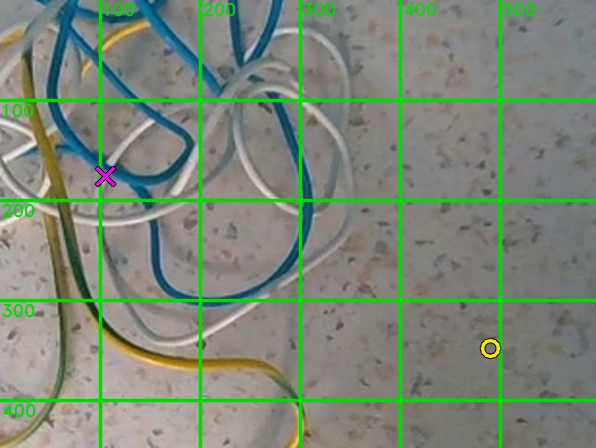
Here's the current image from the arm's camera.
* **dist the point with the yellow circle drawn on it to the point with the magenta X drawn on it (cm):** 9.3
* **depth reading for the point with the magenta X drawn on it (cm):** 17.2
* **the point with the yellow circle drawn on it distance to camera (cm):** 15.6
